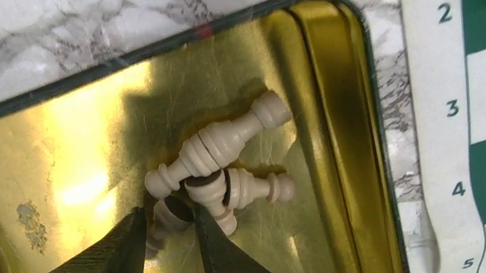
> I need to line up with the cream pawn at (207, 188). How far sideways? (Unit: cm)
right: 1.4 centimetres
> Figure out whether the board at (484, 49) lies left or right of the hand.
right
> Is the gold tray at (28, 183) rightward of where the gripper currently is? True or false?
false
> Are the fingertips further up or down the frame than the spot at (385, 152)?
down
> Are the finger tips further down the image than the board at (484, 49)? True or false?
true
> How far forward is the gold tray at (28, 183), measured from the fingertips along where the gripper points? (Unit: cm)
1.3 centimetres
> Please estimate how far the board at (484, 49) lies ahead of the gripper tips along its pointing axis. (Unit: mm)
45 millimetres
